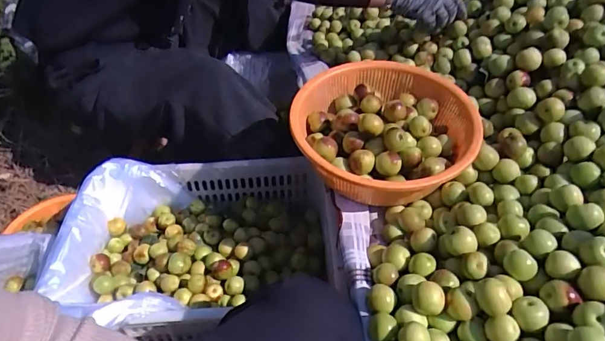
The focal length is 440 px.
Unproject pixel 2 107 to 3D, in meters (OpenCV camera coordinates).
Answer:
(-1.121, -0.236, 1.582)

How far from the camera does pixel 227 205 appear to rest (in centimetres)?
95.5

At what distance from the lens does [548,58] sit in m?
0.71

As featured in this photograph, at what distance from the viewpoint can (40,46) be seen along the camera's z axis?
1.08 m

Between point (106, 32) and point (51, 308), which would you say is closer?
point (51, 308)

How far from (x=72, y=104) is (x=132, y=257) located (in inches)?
19.06

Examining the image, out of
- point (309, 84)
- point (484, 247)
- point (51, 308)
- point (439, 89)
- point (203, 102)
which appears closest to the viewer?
point (51, 308)

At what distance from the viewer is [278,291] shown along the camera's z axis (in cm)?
48.9

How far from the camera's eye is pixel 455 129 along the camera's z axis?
0.71 meters

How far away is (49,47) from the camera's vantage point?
107.1cm

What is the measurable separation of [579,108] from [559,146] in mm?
68

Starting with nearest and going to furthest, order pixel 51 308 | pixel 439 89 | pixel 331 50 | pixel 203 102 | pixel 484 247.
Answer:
1. pixel 51 308
2. pixel 484 247
3. pixel 439 89
4. pixel 203 102
5. pixel 331 50

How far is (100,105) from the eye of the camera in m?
1.03

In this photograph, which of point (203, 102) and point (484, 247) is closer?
point (484, 247)

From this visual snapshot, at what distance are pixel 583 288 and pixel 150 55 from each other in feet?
3.11

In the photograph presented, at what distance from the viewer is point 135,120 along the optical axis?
1.02 m

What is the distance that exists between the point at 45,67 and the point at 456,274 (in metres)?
1.05

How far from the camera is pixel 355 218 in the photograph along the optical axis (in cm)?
63.1

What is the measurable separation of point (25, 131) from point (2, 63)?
472 millimetres

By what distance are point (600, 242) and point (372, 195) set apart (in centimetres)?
25.7

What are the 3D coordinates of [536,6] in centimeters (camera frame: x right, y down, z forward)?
(40.9, -28.7, 79.2)

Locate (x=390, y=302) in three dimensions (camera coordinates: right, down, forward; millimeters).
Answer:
(98, 148, 506)
